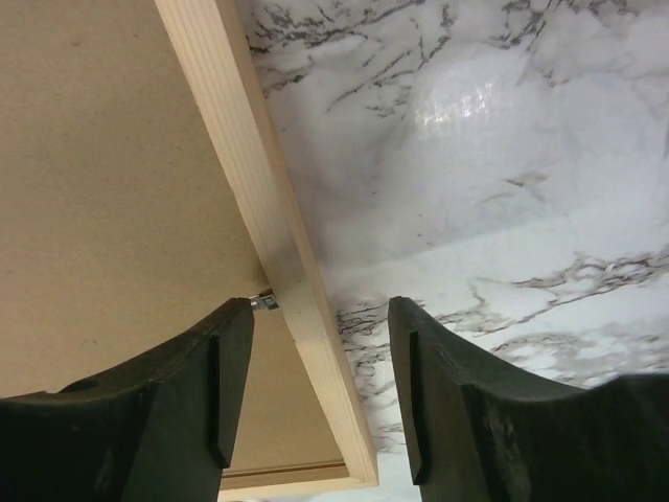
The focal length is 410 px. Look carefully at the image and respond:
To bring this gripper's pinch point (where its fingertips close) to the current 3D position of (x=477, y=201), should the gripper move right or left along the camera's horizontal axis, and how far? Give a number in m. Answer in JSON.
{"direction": "right", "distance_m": 0.058}

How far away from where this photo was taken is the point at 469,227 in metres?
0.160

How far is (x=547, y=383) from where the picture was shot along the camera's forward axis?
7.3cm

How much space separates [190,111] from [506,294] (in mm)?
145

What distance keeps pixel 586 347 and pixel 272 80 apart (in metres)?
0.189

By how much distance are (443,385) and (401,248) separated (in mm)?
91

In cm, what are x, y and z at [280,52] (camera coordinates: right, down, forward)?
(-1.7, -6.1, 12.4)

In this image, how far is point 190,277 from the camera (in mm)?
170

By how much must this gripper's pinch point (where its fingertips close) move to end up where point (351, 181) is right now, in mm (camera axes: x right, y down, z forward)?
(11, -46, 0)

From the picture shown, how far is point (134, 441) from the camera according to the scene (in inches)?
2.49

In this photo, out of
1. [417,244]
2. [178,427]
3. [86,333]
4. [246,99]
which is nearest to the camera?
[178,427]

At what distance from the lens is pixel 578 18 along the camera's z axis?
0.389ft

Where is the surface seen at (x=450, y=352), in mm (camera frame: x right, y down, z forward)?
(25, 22, 91)

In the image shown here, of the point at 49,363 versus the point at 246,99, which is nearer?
the point at 246,99

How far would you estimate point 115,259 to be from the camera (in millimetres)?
165

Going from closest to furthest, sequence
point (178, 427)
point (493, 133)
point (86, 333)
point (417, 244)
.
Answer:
point (178, 427), point (493, 133), point (417, 244), point (86, 333)

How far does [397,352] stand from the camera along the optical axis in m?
0.138

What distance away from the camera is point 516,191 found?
0.151 metres

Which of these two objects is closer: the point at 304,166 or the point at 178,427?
the point at 178,427

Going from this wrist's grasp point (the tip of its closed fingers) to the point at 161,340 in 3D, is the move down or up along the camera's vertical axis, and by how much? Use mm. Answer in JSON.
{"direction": "down", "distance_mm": 21}

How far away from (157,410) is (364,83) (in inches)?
4.23

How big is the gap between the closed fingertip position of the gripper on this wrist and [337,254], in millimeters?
27

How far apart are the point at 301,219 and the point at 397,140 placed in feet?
0.147

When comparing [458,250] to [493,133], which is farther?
[458,250]

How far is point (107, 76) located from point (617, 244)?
196mm

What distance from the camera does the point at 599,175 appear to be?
14.7 centimetres

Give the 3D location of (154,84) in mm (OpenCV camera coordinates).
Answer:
(-57, -53, 127)
